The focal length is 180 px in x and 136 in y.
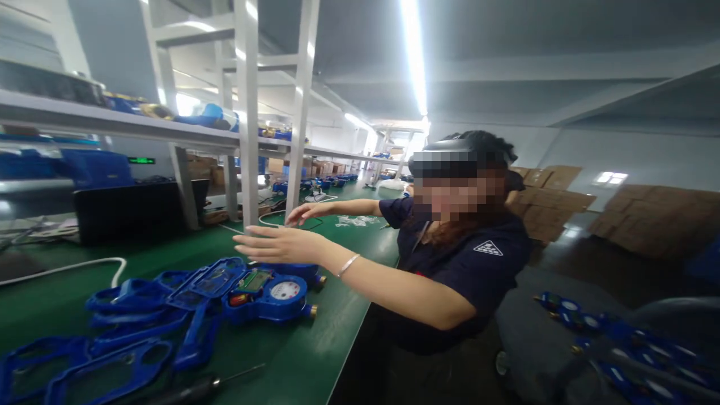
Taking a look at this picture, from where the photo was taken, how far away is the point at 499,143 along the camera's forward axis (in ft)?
1.329

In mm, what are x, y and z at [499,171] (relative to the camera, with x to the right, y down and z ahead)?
(298, -89, 400)

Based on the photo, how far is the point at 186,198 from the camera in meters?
0.653

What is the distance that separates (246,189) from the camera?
504 mm

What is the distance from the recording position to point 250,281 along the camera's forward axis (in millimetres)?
354

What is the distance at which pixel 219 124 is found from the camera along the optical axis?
0.466 meters

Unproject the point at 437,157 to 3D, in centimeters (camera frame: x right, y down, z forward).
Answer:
(19.3, -14.8, 45.7)

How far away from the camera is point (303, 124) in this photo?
21.81 inches

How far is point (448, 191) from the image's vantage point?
448 mm

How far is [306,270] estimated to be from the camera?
456 mm

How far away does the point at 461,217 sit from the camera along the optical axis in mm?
433

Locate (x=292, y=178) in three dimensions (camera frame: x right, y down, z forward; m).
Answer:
(-0.238, -0.112, 0.616)

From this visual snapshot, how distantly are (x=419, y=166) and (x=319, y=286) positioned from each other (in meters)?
0.496

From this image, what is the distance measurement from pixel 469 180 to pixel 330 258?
377 mm

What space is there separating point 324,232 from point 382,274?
1.939 feet
